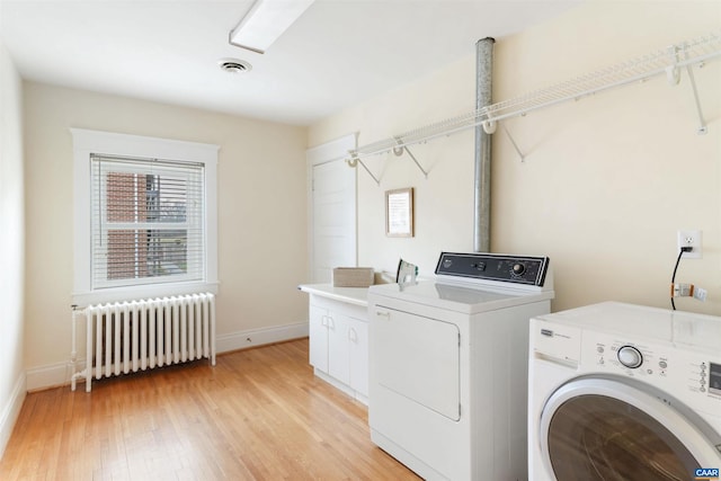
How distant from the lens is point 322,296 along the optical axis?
3070 mm

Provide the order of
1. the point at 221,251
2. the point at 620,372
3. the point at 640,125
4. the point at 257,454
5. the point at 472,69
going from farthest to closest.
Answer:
the point at 221,251 → the point at 472,69 → the point at 257,454 → the point at 640,125 → the point at 620,372

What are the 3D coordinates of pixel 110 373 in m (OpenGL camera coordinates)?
(-2.04, -1.09, -3.12)

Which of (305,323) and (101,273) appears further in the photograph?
(305,323)

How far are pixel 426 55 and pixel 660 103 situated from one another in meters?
1.39

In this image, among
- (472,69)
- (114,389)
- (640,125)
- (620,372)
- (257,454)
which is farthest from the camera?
(114,389)

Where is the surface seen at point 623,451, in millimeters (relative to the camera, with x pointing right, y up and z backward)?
(842, -674, -1219)

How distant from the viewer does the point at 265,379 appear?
10.5ft

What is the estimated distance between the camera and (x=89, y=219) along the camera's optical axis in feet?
10.5

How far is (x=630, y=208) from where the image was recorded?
1.81 metres

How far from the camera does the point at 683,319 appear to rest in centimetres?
144

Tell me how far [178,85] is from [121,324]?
2.08m

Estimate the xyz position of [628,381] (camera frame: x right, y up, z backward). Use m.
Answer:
(0.83, -0.44, -1.19)

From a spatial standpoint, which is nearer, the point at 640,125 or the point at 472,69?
the point at 640,125

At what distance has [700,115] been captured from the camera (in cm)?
158

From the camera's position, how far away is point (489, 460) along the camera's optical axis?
1.71 metres

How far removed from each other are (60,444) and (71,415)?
41 centimetres

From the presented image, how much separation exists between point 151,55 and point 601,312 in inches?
118

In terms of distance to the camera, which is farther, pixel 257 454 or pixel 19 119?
pixel 19 119

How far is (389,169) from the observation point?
3.24m

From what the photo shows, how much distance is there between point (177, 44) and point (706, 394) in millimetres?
2969

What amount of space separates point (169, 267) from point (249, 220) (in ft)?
2.94

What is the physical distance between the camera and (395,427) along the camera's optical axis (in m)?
2.04
